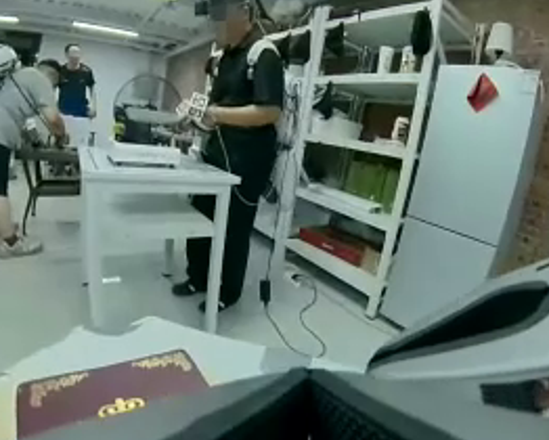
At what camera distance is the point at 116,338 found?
0.367 metres

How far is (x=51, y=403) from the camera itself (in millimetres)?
198

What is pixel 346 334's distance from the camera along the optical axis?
5.578 ft

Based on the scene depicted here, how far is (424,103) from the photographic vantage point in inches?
58.29

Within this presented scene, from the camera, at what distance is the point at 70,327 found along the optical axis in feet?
4.491

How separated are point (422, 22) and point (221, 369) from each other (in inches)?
69.48

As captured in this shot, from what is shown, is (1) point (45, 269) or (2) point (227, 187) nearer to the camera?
(2) point (227, 187)

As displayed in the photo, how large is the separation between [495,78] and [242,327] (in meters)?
1.773

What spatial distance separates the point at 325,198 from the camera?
7.117ft

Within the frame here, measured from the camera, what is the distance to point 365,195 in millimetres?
2113

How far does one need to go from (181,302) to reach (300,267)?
103.0 centimetres

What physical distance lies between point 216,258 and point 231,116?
0.603 metres

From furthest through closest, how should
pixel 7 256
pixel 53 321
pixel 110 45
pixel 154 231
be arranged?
pixel 110 45 > pixel 7 256 > pixel 53 321 > pixel 154 231

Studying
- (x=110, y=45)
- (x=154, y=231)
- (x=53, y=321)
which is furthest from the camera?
(x=110, y=45)

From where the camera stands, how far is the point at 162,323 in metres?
0.416

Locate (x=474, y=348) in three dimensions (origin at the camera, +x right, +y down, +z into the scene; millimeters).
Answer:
(77, 51, 103)

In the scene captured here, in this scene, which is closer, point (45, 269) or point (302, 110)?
point (45, 269)

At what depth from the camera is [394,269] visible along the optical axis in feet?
5.698

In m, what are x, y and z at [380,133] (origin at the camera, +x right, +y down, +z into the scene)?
(0.846, -0.703, 2.391)

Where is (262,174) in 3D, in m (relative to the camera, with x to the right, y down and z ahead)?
(-0.056, -0.216, 1.498)

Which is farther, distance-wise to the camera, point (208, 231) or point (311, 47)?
point (311, 47)

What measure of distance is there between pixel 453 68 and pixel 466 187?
0.616m

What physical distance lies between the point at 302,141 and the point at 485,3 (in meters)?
1.666
